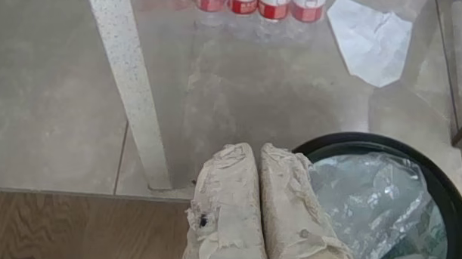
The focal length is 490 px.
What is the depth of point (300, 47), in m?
1.007
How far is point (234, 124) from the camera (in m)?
0.920
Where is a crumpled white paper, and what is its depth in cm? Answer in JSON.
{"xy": [370, 40], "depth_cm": 101.6}
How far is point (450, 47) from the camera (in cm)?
100.4
